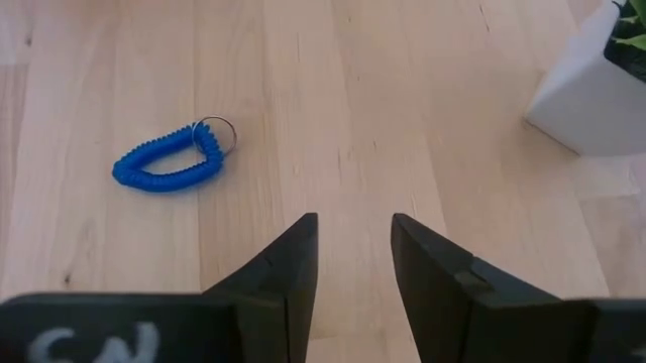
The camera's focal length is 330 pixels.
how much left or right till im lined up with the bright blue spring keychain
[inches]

Left: 3.3 in.

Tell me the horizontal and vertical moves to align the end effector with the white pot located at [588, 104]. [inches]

Right: 5.3 in, then up: 1.3 in.

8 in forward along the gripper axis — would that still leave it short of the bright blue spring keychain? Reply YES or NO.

NO.

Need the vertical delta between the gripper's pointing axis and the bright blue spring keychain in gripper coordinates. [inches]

Up: 0.6 in.

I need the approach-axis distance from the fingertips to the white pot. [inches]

Approximately 3.3 in.

